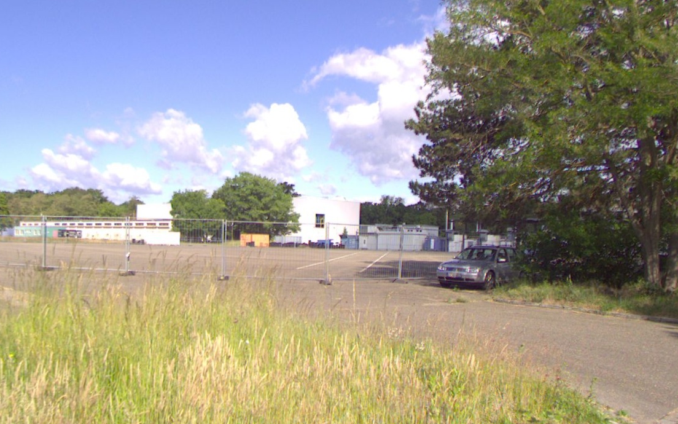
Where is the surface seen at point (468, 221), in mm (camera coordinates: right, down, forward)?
(5210, 406, 26190)

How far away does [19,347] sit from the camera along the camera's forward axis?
4.52 m

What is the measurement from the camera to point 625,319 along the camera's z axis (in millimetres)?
13873

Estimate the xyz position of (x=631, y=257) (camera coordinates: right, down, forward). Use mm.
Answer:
(8327, 1321, 19078)

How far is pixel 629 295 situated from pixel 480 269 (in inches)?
184

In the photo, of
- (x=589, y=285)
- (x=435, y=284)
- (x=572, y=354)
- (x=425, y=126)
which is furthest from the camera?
(x=425, y=126)

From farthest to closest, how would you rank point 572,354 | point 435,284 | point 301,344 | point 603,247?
point 435,284
point 603,247
point 572,354
point 301,344

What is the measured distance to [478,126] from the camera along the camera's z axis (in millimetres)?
25882

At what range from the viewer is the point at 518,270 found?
2062 centimetres

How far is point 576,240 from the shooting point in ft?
59.1

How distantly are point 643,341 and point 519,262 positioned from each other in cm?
918

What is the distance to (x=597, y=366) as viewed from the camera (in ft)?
26.8

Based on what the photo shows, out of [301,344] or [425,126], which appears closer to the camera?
[301,344]

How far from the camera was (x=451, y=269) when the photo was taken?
20.9 metres

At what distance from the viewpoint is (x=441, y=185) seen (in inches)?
990

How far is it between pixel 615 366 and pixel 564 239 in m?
11.8

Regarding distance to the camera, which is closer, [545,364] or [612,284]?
[545,364]

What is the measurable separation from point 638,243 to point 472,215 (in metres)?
8.84

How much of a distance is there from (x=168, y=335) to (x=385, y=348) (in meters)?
2.72

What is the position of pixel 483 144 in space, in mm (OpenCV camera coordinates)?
(5440, -2471, 24881)

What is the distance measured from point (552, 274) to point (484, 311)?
5.59 meters

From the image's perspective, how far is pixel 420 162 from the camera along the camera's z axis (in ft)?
92.5

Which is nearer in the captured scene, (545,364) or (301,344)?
(301,344)
